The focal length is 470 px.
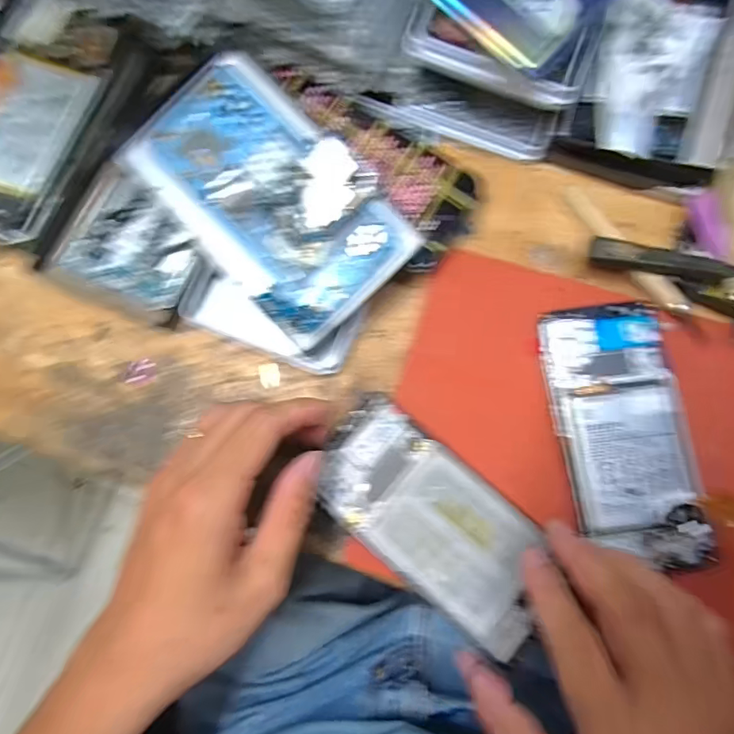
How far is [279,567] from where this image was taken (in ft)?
0.723

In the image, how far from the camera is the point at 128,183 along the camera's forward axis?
29.7cm

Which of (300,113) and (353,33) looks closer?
(353,33)

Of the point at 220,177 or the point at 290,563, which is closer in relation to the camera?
the point at 290,563

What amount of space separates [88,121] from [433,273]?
0.793ft

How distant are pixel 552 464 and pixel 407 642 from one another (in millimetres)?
230

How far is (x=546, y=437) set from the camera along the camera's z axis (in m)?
0.280

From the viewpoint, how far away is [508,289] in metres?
0.290

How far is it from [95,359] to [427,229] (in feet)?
0.732

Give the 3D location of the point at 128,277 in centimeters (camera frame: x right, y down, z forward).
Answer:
(-14.6, -5.5, 28.9)

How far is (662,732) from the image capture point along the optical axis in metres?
0.183

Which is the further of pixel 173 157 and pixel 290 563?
pixel 173 157

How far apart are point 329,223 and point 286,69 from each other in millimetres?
112

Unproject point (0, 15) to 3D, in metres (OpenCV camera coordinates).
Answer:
(-0.240, -0.230, 0.310)

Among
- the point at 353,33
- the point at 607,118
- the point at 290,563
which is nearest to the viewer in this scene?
the point at 290,563

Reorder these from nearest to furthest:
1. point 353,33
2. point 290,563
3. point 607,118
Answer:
point 290,563
point 353,33
point 607,118

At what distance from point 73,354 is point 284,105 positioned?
0.204 metres

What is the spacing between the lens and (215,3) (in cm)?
28.1

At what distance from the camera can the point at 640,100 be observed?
279mm

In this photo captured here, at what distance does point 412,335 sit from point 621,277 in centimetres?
13.8

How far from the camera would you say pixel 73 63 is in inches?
12.09

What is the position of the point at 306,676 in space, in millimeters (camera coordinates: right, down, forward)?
(-48, 247, 377)

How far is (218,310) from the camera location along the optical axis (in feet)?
0.957
